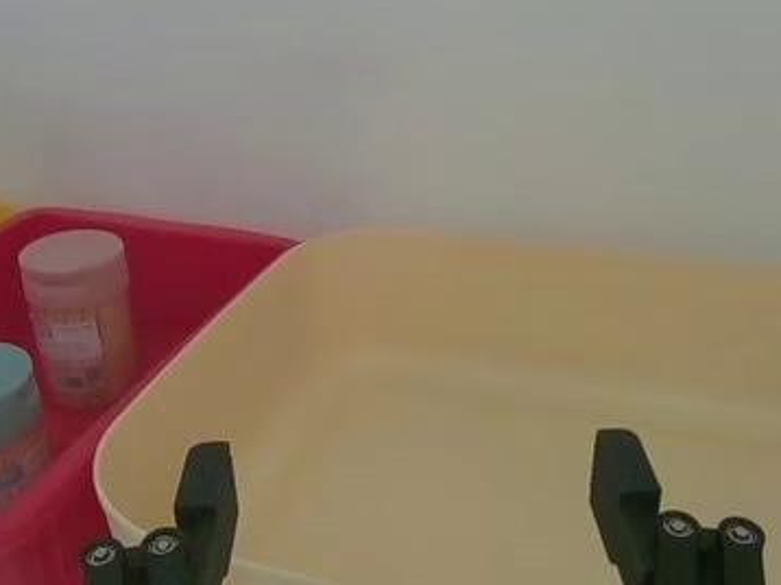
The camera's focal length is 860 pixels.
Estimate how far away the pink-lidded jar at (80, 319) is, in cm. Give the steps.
Real size ≈ 4.5 cm
Edge pixels: (34, 327), (128, 311)
Size in the image = sqrt((128 - 34)^2 + (327 - 311)^2) = 95 px
Depth = focal length * real size / size in the image = 860 * 4.5 / 95 = 40.7 cm
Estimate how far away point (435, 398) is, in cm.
45.5
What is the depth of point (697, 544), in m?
0.147
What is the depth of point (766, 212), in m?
0.432
